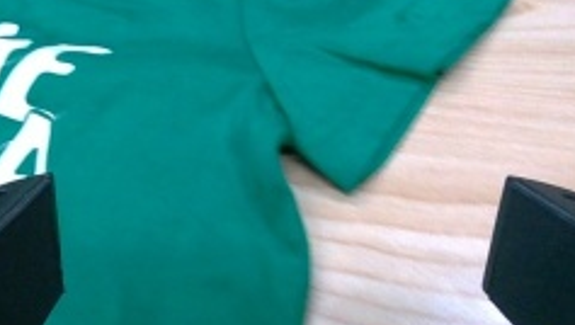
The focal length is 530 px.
The distance between the lens and the surface at [226, 287] is 5.6in.
From where the picture was taken, the surface at [428, 180] is about 6.6in away.
The image puts the surface at [440, 183] at a depth of 6.6in.
